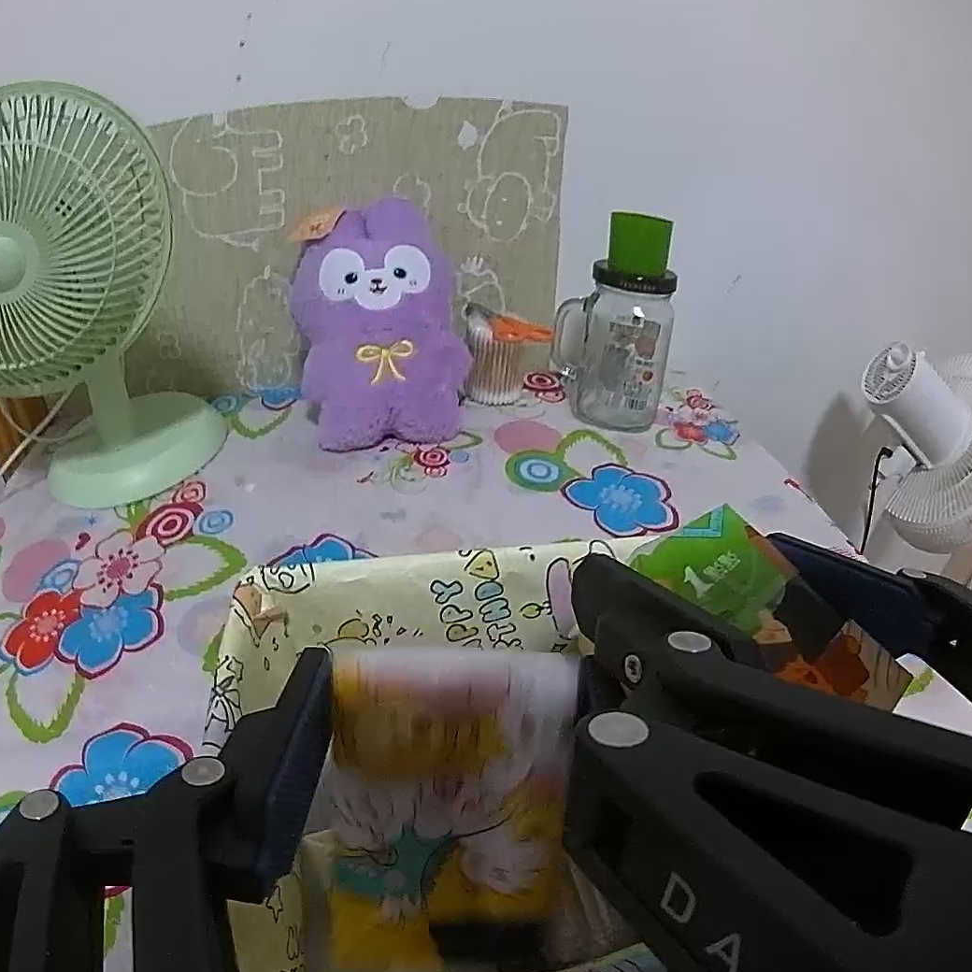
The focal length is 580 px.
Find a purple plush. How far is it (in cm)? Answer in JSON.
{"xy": [378, 329], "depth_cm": 42.3}
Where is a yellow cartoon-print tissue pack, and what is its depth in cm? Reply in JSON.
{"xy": [449, 806], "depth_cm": 9.7}
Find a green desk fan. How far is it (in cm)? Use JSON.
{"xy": [42, 282], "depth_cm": 25.7}
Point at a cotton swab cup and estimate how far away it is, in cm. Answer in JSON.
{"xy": [500, 357], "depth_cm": 49.4}
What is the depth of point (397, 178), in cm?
46.0
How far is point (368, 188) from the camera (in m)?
0.461
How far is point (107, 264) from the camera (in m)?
0.278
